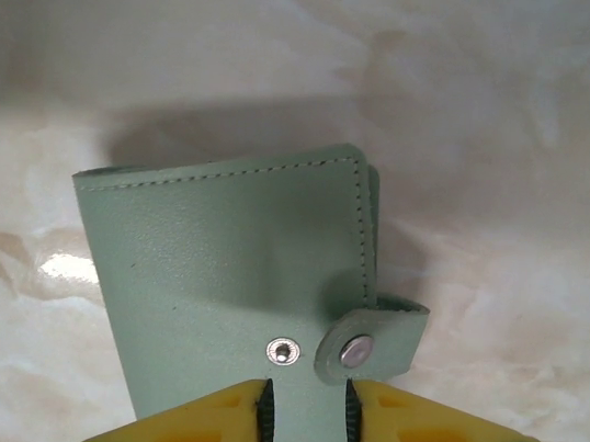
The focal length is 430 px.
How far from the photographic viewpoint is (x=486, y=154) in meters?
0.119

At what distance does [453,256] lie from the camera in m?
0.129

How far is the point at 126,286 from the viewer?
4.32 inches

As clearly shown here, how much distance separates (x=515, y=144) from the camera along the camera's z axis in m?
0.118

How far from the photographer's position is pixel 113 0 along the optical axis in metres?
0.108

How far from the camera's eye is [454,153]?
11.9 cm

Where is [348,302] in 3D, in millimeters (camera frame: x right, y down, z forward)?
(14, 21, 109)

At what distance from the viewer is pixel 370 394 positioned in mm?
79

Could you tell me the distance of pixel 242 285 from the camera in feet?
0.351

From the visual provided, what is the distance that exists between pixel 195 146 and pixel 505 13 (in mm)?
87

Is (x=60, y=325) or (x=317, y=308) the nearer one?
(x=317, y=308)

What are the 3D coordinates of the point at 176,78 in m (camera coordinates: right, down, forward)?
(-0.031, -0.037, 0.114)

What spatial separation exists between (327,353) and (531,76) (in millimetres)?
89

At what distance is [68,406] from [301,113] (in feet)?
0.417

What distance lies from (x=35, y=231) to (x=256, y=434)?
0.307ft

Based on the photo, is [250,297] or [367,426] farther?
[250,297]

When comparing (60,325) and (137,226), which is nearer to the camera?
(137,226)

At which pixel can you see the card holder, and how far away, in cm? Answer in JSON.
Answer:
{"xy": [231, 276], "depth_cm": 10.6}
